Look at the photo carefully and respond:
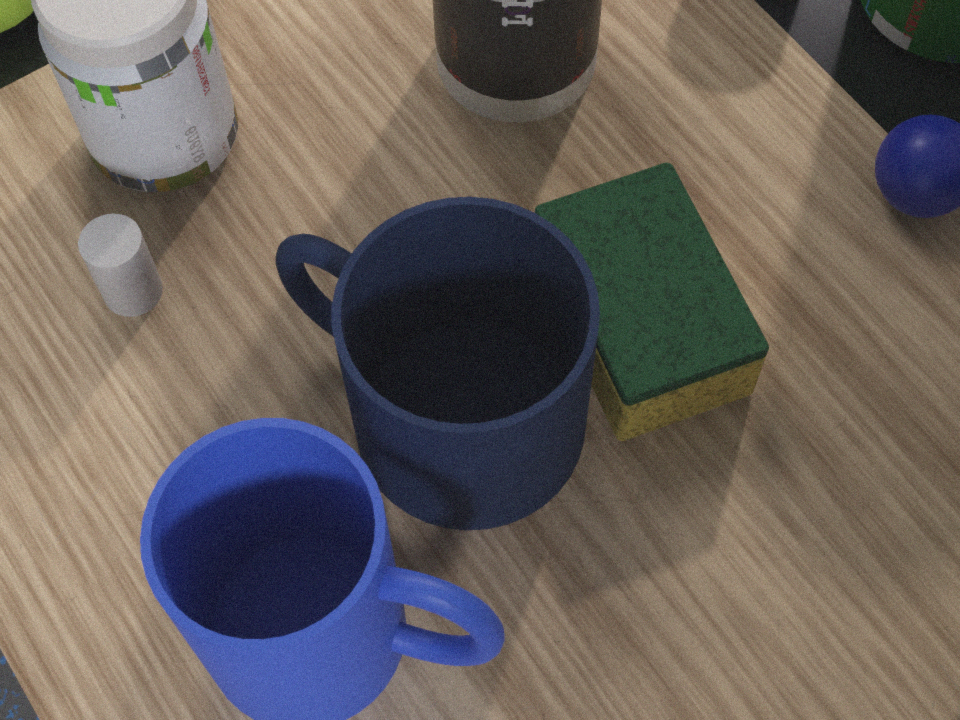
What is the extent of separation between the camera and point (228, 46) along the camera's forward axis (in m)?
0.621

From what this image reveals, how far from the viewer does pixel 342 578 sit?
50.9 centimetres

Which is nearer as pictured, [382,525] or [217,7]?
[382,525]

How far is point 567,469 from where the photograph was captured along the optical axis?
1.698 feet

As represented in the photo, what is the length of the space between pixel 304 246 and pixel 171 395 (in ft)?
0.318

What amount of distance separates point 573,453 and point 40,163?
0.256m

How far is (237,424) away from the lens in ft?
1.411

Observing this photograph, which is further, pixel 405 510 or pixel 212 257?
pixel 212 257

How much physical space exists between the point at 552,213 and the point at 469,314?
0.050 meters

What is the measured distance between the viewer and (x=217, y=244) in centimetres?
57.6

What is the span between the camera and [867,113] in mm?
601

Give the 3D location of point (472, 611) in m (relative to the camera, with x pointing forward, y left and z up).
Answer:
(0.424, 0.002, -0.074)

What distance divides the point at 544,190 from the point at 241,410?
0.151 metres

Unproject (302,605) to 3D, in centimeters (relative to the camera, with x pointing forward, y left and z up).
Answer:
(50.5, 6.2, -8.6)

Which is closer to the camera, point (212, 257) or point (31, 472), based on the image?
point (31, 472)

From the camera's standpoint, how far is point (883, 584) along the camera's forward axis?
510 millimetres

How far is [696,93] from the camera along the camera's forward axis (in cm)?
60.7
